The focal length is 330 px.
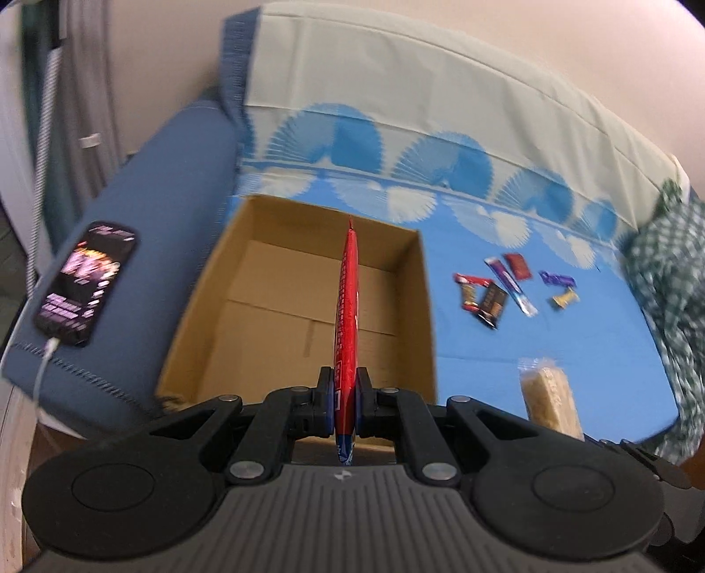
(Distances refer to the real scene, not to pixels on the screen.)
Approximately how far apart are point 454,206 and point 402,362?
501 mm

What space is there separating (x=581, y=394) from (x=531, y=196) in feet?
1.807

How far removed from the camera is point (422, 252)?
47.3 centimetres

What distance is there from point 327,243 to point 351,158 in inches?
11.56

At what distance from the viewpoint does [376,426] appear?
0.315ft

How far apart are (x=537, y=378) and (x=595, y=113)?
0.891 meters

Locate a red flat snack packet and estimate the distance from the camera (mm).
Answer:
(347, 308), 153 mm

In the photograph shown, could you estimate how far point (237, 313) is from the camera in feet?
1.497

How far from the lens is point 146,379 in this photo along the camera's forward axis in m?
0.295

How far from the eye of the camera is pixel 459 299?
1.979 ft

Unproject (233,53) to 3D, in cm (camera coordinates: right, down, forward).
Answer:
(-24.0, -51.5, 53.1)

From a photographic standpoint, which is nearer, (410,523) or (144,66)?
(410,523)

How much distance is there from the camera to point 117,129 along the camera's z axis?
2.472 ft

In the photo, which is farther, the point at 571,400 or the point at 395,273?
the point at 395,273

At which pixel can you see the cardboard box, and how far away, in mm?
[409, 308], 473 mm

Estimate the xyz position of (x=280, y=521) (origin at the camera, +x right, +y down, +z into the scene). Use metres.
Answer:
(-0.011, 0.038, 0.045)

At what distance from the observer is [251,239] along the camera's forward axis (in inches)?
21.44

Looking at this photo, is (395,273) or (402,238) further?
(395,273)

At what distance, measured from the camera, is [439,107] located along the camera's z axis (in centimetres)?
63.8
